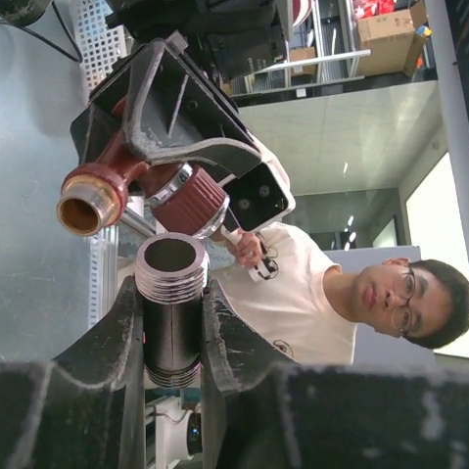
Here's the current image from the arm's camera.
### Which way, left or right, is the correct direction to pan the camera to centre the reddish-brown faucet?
left

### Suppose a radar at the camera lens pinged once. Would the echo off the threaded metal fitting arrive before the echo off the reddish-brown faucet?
yes

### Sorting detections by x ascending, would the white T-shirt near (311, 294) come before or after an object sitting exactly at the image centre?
after

